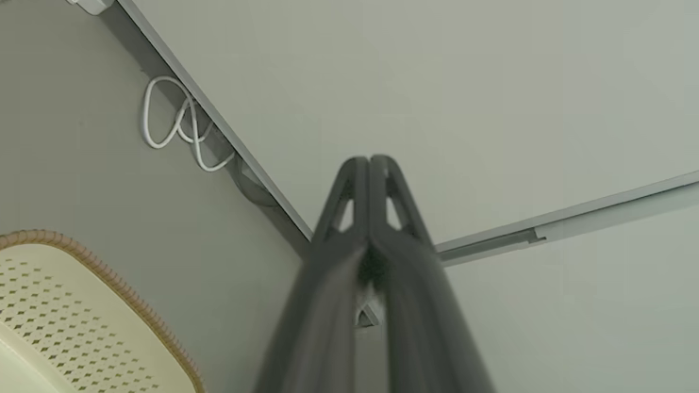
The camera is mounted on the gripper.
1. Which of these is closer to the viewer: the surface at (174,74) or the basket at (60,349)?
The basket at (60,349)
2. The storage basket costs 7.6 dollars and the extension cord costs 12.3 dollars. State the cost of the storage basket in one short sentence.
The storage basket costs 7.6 dollars.
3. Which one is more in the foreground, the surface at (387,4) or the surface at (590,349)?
The surface at (387,4)
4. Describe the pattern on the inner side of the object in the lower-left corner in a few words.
Rows of small holes
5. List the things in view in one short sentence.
There is a cream basket with a brown rim, a looped white cord, large pale flat panels, a grey surface and a dark gripper.
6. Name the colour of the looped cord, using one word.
White
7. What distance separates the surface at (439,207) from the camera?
About 88.3 cm
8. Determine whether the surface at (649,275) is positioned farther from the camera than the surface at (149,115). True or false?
True
